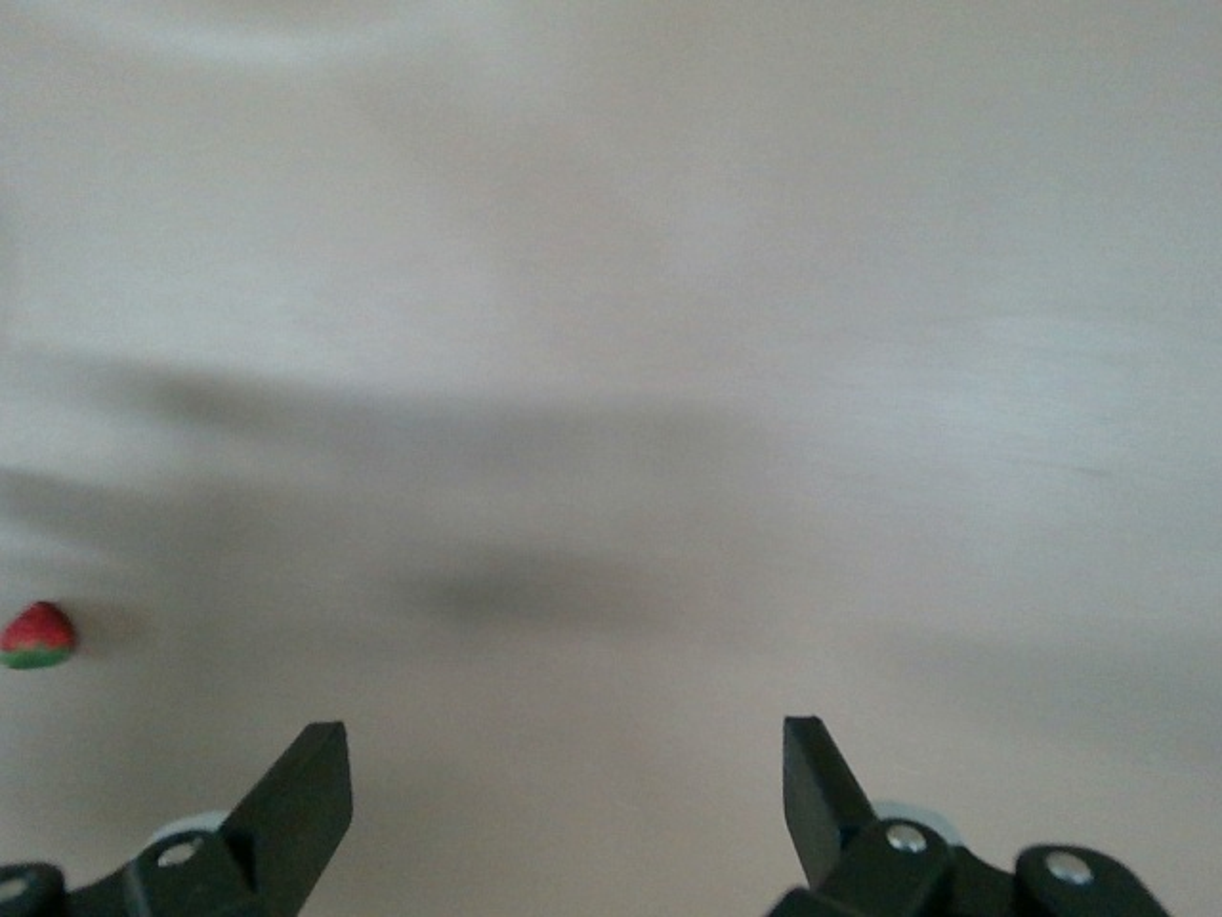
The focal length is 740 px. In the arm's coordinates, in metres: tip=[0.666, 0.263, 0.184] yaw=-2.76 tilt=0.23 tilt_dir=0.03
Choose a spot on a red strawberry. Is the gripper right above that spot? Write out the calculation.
Red strawberry: pixel (41, 639)
Going straight down, the gripper lands at: (673, 573)
Gap right in the picture ≈ -0.336 m
Gap up in the picture ≈ -0.039 m
Picture right, in the arm's axes = (cos(yaw), sin(yaw)) = (cos(-2.76), sin(-2.76)) = (-0.928, -0.372)
Picture up, in the arm's axes = (-sin(yaw), cos(yaw)) = (0.372, -0.928)
Move = gap right × picture right + gap up × picture up = -0.336 × (-0.928, -0.372) + (-0.039) × (0.372, -0.928) = (0.297, 0.161) m
New position = tip + move = (0.666, 0.263) + (0.297, 0.161) = (0.963, 0.424) m
Length of the move = √(0.297² + 0.161²) = 0.338 m
Lined up (within 0.02 m)? 0.338 ≥ 0.02, so no
